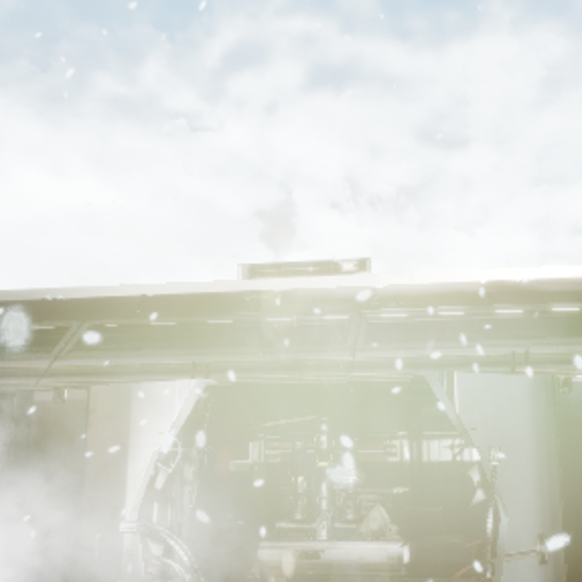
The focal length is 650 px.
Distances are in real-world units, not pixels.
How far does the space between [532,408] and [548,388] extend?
1.01ft

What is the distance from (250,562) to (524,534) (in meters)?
8.16

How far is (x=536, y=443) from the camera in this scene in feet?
19.1

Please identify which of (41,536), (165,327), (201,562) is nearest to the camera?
(41,536)

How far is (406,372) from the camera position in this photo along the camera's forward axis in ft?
22.2

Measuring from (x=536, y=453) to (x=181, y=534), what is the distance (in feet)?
12.4

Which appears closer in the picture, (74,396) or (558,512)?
(558,512)

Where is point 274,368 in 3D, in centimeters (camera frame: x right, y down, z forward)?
(-14, 88, 722)

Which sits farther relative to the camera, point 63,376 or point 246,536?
point 246,536

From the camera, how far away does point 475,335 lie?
11.5m

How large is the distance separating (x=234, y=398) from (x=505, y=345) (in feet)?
28.3

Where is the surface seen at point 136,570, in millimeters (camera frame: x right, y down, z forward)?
(-1411, 2665, 6298)

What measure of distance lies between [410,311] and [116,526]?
3891mm

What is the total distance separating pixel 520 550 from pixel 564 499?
77 cm

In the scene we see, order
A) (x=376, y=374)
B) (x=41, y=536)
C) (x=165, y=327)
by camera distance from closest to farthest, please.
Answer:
(x=376, y=374), (x=41, y=536), (x=165, y=327)

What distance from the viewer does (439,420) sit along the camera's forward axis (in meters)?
14.3

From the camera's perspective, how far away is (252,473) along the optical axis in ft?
50.0

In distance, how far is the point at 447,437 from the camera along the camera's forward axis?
46.4ft

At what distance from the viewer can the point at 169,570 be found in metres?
6.73

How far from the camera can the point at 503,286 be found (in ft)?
29.8

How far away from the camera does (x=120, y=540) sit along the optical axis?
21.2 feet

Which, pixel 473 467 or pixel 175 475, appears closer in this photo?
pixel 473 467

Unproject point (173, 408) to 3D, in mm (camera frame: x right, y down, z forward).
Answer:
(-1081, 1149, 6370)
